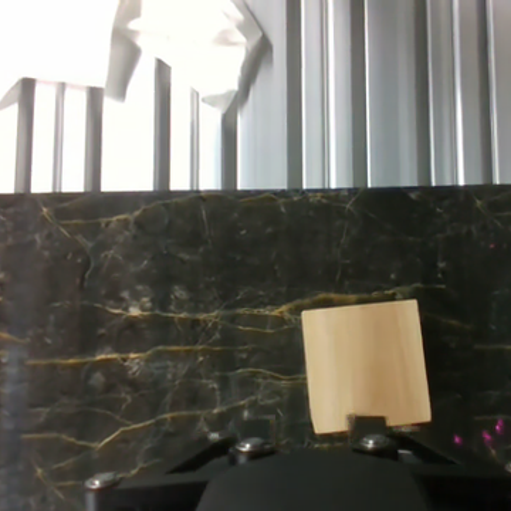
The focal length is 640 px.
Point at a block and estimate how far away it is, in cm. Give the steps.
Position in the image: (364, 365)
Opposite edges: (305, 373), (425, 360)
Size in the image = √((425 − 305)² + (373 − 360)²) = 121 px
Actual size ≈ 6.1 cm
Depth = focal length × actual size / size in the image = 640 × 6.1 / 121 = 32.3 cm
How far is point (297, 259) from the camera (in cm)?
38.4
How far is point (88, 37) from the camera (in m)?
0.380
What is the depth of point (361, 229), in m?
0.388
